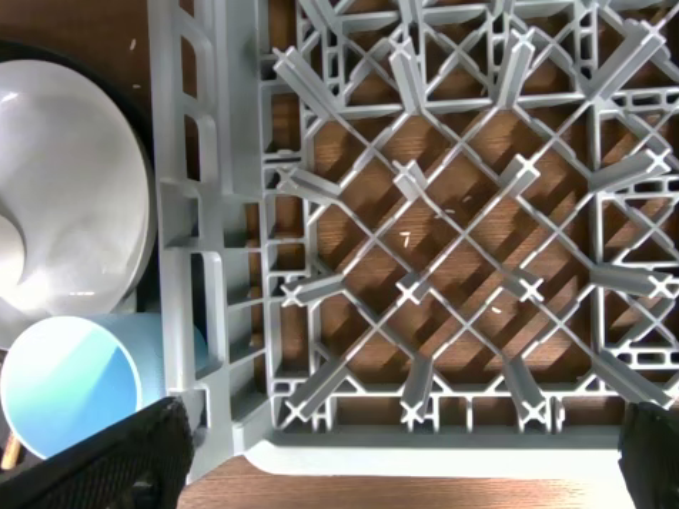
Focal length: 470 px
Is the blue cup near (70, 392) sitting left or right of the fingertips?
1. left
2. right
1.
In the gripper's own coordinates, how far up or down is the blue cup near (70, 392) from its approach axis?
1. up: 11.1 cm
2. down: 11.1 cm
2.
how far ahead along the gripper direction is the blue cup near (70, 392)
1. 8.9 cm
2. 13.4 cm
2.
